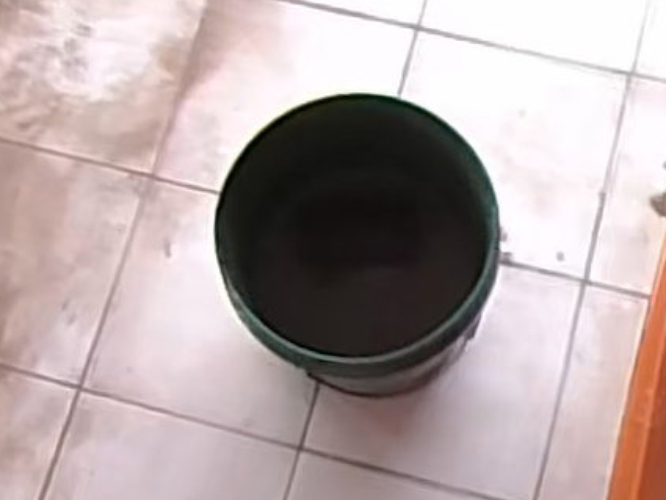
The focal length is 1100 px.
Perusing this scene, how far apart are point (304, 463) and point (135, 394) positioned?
23.5 centimetres

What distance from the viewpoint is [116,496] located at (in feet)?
4.532

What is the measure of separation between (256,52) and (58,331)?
46.6 cm

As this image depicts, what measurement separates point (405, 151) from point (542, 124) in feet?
0.727

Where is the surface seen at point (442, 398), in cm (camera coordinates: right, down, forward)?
(13.9, 18.8, 138.9)

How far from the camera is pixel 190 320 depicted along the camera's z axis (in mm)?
1427

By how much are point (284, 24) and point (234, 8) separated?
76 mm

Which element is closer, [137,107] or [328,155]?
[328,155]

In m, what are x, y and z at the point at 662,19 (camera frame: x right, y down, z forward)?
(0.443, -0.310, 1.484)

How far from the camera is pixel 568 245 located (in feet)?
4.690

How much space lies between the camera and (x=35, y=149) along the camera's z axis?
4.949 feet

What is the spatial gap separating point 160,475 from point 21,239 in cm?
37.5

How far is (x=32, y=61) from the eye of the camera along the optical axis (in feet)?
5.101

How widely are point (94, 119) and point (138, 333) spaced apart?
312 millimetres

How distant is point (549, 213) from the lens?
1.443m

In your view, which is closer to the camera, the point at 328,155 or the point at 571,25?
the point at 328,155

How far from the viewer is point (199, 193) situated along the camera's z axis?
147.6cm

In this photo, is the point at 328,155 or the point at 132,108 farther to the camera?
the point at 132,108

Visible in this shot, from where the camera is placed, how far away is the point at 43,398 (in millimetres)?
1425

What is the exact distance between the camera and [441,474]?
1.360 metres

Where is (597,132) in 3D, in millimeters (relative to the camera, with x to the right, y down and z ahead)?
(352, -156, 1464)
